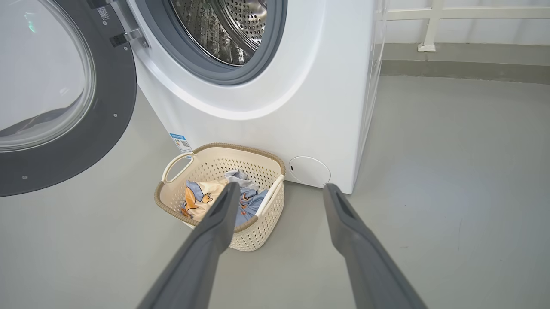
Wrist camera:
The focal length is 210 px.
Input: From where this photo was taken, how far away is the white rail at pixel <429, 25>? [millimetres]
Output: The camera is 847 mm from the white rail at pixel <429, 25>.
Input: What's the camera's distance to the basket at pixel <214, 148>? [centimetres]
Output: Roughly 58.1 cm from the viewpoint.
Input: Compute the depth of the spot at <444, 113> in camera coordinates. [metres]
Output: Its depth is about 0.703 m.
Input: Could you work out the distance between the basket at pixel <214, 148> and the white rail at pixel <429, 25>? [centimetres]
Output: About 98.9 cm apart.
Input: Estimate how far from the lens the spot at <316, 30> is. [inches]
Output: Roughly 12.2 in from the viewpoint.
